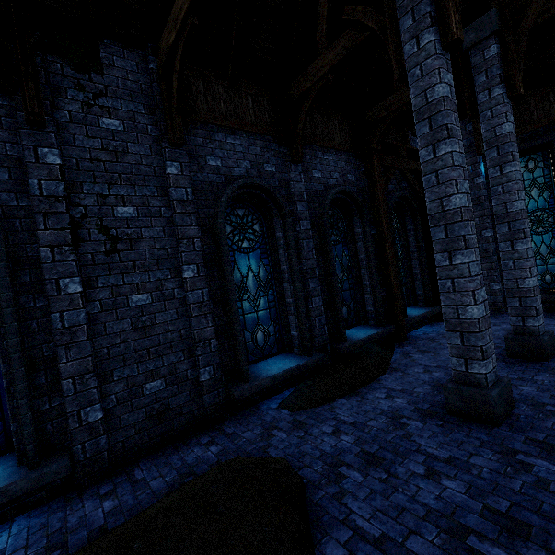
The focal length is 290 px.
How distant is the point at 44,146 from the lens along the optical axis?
437 cm

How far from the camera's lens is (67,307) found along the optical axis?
4.36m

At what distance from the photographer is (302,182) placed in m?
7.45

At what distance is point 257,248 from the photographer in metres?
7.02

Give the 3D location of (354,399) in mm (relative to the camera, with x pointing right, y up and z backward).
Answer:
(1490, -2372, -5674)

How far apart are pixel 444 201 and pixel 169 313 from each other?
4849 mm

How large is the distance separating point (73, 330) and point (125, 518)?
2563 mm

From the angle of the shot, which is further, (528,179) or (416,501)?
(528,179)

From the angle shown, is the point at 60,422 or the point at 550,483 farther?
the point at 60,422

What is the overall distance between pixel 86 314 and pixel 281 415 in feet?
12.3

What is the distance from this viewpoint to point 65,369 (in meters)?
4.28

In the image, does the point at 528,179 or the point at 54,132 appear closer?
the point at 54,132

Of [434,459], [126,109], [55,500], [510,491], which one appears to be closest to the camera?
[510,491]

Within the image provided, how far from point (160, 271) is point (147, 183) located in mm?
1573

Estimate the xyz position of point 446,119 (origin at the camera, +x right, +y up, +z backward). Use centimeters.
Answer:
(245, 229, -426)

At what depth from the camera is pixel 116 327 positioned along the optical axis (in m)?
4.77

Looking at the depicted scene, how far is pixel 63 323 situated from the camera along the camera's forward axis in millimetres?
4310

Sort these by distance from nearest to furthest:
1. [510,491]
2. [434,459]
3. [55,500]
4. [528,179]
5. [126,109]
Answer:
1. [510,491]
2. [434,459]
3. [55,500]
4. [126,109]
5. [528,179]

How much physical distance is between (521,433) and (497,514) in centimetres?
161

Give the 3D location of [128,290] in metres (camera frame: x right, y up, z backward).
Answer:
(-2.49, -0.22, -4.92)

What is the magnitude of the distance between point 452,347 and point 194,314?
14.4 feet

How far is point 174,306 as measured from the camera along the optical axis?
535cm

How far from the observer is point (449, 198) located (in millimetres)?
4313
